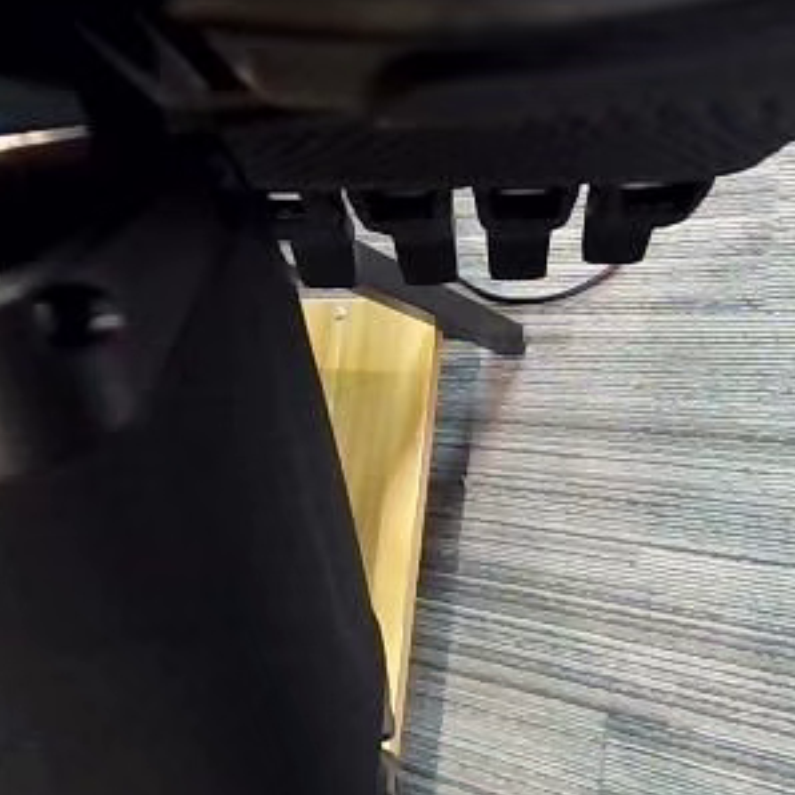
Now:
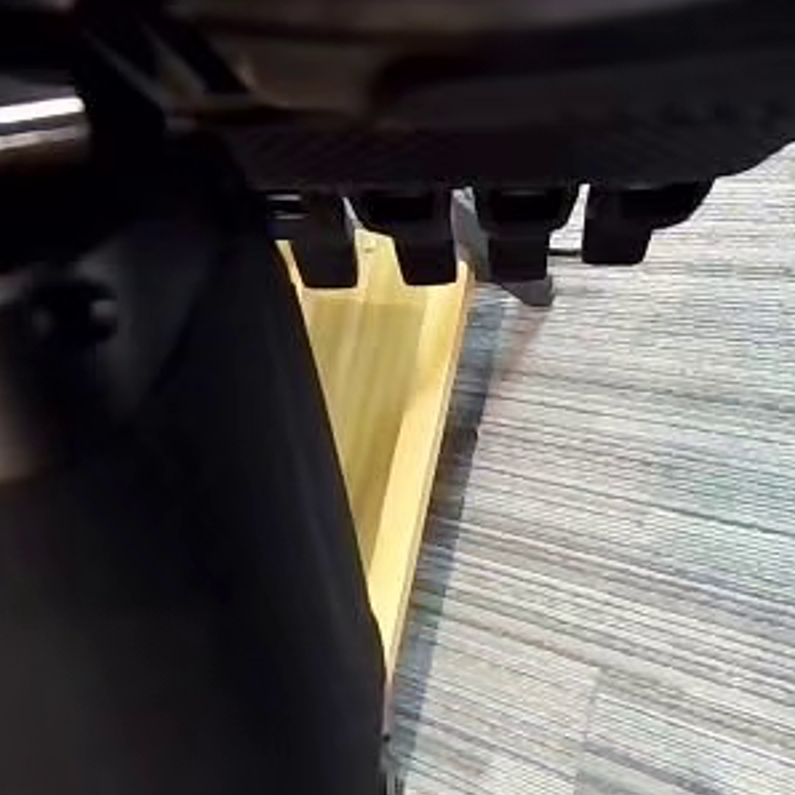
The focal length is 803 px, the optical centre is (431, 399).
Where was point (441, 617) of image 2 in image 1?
[446, 672]
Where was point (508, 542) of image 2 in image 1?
[504, 592]
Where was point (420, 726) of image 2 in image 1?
[435, 785]
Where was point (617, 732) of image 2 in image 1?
[631, 777]
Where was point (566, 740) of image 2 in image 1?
[582, 788]
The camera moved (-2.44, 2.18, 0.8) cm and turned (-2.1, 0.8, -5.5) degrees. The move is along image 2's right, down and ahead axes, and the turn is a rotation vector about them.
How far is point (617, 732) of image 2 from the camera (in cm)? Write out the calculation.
In image 1: (631, 777)
Lens distortion: small
With the camera's turn undone = (631, 777) rotated by (2.1, -0.8, 5.5) degrees = (581, 757)
Shift in x = 581 − 617 = -36 px
Pixels from centre = 581 − 431 = 150 px
Depth = (focal length × move right − pixels from centre × move ahead) / shift = (803 × (-2.44) − 150 × 0.8) / (-36) = (-1959.32 − 120) / (-36) = -2079.32 / (-36) = 57.8 cm
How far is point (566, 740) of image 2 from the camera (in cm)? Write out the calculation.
In image 1: (582, 788)
Lens distortion: small
With the camera's turn undone = (582, 788) rotated by (2.1, -0.8, 5.5) degrees = (532, 763)
Shift in x = 532 − 566 = -34 px
Pixels from centre = 532 − 431 = 101 px
Depth = (focal length × move right − pixels from centre × move ahead) / shift = (803 × (-2.44) − 101 × 0.8) / (-34) = (-1959.32 − 80.8) / (-34) = -2040.12 / (-34) = 60.0 cm
